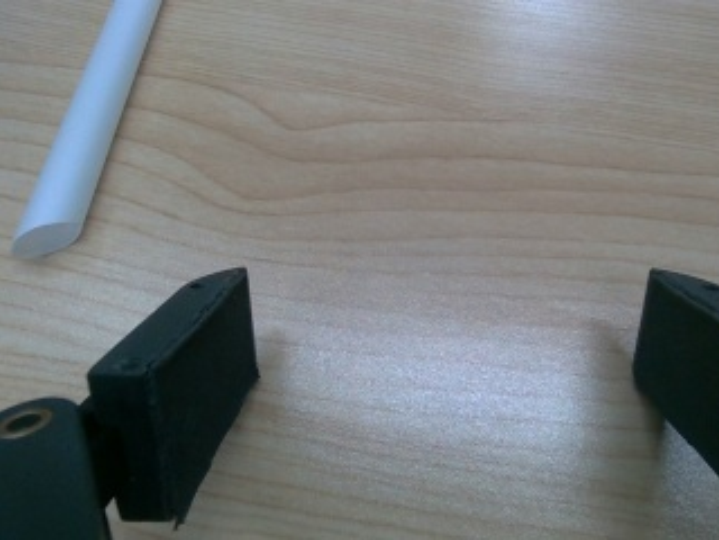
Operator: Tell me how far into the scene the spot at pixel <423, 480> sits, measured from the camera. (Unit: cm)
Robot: Approximately 9 cm
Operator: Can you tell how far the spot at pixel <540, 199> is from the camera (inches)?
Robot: Approximately 5 in
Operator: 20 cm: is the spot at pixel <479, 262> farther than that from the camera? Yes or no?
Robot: No
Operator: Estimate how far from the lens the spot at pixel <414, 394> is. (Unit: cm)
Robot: Approximately 10 cm
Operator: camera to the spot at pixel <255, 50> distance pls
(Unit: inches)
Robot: Approximately 6 in
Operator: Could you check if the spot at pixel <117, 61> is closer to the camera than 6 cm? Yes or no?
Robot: No
